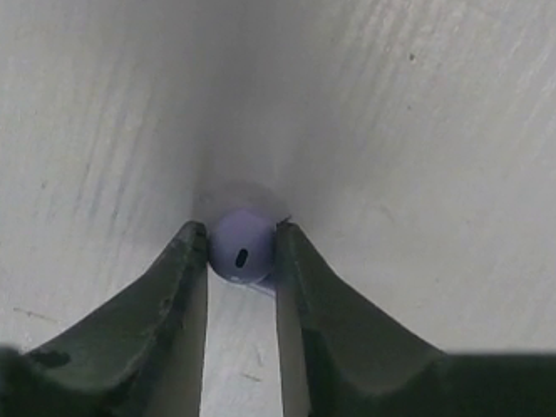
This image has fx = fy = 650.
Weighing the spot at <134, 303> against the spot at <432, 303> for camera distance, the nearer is the spot at <134, 303>.
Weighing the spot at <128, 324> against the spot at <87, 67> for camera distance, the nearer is the spot at <128, 324>.
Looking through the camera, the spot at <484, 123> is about 141 millimetres away.
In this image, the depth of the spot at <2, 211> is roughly 147 millimetres.
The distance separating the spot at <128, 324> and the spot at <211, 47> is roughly 64 millimetres.
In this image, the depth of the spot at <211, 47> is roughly 130 millimetres.
